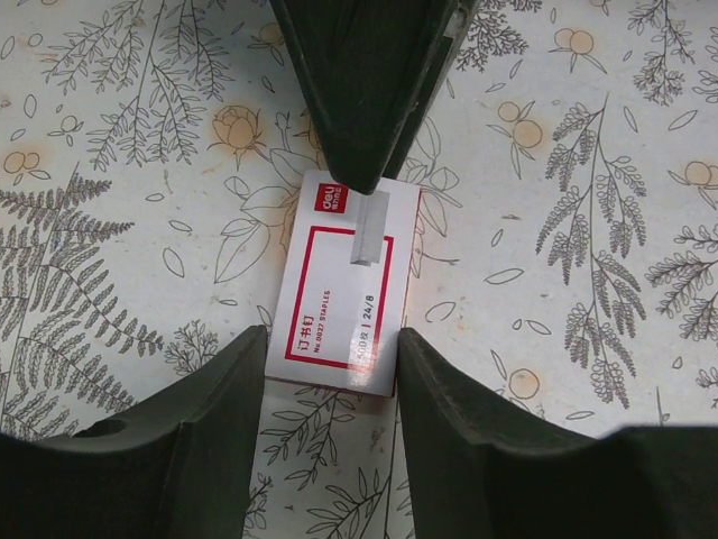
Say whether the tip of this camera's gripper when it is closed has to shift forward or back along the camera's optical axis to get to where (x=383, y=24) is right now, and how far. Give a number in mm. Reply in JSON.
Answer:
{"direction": "back", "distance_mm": 27}

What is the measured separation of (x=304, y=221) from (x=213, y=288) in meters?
0.04

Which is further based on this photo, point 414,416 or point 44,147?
point 44,147

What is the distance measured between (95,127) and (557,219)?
171mm

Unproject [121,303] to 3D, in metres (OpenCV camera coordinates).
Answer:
(-0.079, 0.011, 0.157)

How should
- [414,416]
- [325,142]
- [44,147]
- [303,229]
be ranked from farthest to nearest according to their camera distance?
[44,147] > [303,229] > [325,142] > [414,416]

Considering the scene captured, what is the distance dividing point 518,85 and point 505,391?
11.3 cm

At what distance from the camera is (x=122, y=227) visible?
166 millimetres

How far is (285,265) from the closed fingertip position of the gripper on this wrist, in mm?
26

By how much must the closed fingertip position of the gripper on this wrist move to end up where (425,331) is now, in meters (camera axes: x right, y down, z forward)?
(0.029, 0.000, 0.006)

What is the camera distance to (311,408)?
0.485 feet

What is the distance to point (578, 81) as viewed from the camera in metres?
0.18

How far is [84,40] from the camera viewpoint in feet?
0.62

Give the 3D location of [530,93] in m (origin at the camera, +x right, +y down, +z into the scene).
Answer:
(0.064, -0.066, 0.183)

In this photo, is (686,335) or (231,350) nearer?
(231,350)

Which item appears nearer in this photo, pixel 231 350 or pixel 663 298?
pixel 231 350

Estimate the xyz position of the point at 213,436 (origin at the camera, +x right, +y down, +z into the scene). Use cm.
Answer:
(-2.4, 2.8, 7.8)

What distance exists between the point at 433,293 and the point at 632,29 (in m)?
0.14

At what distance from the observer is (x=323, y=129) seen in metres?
0.13

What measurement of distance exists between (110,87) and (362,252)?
12.2 centimetres

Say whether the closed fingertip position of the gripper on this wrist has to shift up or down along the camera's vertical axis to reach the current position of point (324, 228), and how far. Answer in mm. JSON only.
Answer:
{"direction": "up", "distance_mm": 33}

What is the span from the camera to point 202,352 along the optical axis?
0.501 feet

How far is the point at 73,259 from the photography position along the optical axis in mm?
162

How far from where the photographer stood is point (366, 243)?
0.498 feet

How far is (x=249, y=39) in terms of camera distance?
0.623 feet

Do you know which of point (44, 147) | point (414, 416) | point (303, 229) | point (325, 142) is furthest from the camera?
point (44, 147)

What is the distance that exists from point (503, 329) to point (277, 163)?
0.10 m
